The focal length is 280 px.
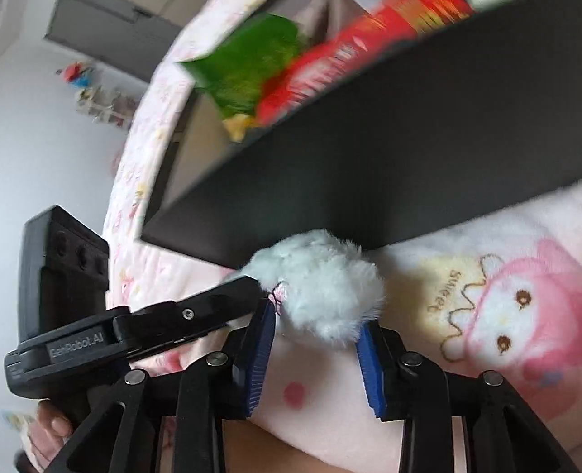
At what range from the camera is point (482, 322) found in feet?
0.318

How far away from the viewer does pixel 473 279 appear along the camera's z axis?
0.336 feet

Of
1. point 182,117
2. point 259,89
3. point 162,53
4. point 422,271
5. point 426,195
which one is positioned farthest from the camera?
point 162,53

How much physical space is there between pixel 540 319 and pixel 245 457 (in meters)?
0.210

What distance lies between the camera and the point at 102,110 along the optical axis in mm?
1944

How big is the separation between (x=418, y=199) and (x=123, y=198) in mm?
902

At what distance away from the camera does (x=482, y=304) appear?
0.326 feet

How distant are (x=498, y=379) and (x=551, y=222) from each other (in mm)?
71

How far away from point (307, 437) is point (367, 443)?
0.040m

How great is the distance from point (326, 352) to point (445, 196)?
0.102 metres

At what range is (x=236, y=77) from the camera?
0.470 ft

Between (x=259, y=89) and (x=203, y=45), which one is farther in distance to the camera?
(x=203, y=45)

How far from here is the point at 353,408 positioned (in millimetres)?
122

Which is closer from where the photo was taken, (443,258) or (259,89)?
(443,258)

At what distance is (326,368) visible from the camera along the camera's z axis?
142 mm

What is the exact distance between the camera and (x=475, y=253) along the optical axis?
0.104m

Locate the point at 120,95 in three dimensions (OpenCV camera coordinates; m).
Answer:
(-1.709, -1.365, 2.125)

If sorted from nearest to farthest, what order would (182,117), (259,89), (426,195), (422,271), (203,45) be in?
1. (426,195)
2. (422,271)
3. (259,89)
4. (182,117)
5. (203,45)

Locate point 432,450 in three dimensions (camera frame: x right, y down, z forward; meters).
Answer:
(0.030, 0.048, 0.043)

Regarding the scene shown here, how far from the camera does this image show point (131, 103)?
217.1cm

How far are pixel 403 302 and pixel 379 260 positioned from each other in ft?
0.085

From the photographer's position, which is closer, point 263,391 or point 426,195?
point 426,195

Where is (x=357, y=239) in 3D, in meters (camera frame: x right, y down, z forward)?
(0.033, 0.001, 0.134)
